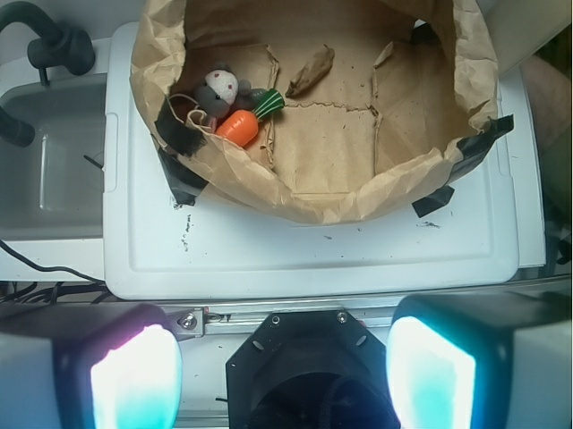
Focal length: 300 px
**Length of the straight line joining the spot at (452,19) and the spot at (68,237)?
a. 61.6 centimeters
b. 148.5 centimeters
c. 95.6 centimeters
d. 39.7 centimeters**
d

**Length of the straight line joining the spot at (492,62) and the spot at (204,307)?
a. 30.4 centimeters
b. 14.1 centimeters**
a

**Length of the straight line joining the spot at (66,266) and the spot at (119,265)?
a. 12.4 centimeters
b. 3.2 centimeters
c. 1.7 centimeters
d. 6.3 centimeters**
d

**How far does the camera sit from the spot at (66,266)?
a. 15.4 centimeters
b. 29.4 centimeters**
b

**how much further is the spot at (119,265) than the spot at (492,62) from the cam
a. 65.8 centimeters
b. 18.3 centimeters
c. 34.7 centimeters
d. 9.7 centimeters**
d

